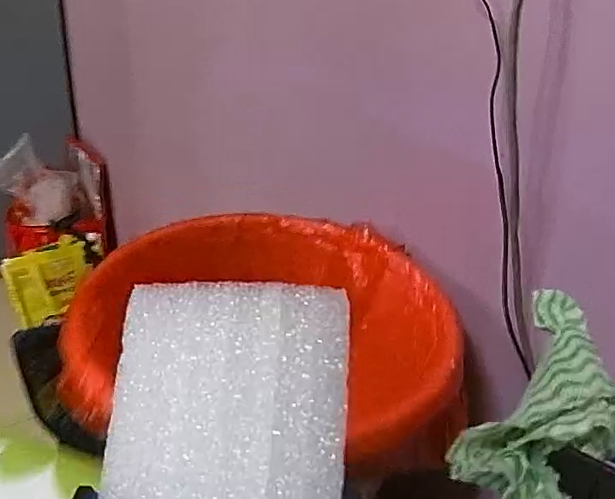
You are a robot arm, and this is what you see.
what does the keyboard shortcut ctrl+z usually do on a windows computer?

undoes the last action

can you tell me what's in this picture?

a white foam block is in front of a red-orange bin, with a green and white wavy-patterned cloth on the right, some colourful packets on the left and dark cables hanging down a pinkish-purple wall.

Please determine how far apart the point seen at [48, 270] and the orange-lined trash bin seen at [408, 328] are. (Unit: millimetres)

945 mm

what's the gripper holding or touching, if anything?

looks like a white foam block

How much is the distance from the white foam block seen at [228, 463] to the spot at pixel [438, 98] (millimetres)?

338 mm

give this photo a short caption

a white foam block held up in front of a round red-orange bin by a pinkish-purple wall.

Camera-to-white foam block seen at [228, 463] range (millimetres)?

99 mm

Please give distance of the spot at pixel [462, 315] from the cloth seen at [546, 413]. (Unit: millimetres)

258 mm

